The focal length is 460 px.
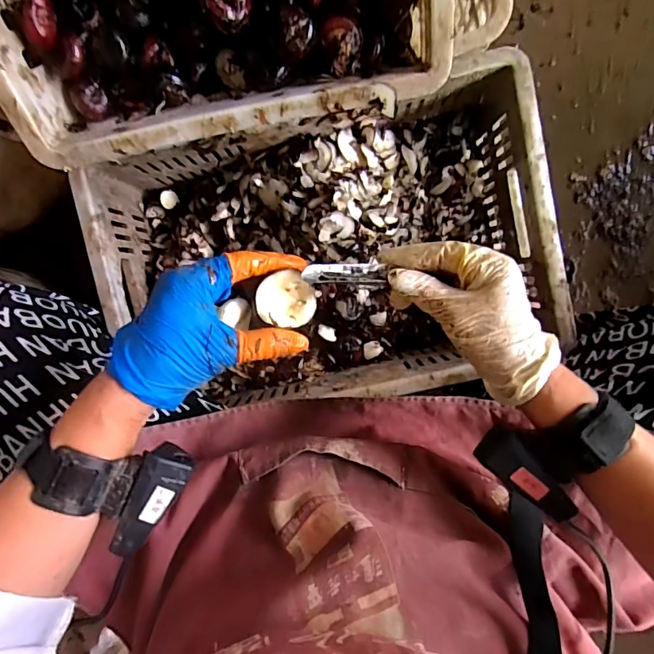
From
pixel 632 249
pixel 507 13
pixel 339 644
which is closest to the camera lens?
pixel 339 644

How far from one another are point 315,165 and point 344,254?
10.3 centimetres

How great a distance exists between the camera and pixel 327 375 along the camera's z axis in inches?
21.75

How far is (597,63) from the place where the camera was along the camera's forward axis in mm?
711

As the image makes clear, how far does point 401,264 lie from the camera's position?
33.4 centimetres

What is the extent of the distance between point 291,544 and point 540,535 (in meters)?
0.20

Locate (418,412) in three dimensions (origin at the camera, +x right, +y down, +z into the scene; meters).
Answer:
(0.086, 0.080, 0.434)

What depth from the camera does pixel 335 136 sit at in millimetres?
502

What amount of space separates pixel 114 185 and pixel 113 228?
0.200 feet

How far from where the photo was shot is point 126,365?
279mm

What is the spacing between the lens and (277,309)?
314 mm

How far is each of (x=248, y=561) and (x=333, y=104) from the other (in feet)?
1.17

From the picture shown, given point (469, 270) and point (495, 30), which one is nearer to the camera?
point (469, 270)

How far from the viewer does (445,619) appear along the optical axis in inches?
11.19

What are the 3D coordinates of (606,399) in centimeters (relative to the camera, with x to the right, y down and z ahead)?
(17.4, 4.5, 28.9)

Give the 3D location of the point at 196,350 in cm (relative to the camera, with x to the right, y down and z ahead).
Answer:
(-8.1, 1.5, 28.7)

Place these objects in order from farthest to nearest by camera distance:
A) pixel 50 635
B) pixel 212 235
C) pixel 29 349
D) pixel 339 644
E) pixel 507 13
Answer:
1. pixel 212 235
2. pixel 507 13
3. pixel 29 349
4. pixel 50 635
5. pixel 339 644

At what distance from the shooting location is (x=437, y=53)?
35.3 cm

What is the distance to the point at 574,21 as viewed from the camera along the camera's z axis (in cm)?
70.2

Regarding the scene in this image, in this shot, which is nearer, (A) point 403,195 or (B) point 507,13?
(B) point 507,13

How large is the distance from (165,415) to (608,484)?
0.34 metres

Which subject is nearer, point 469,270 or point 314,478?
point 469,270

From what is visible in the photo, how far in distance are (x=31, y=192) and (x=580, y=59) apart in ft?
2.73
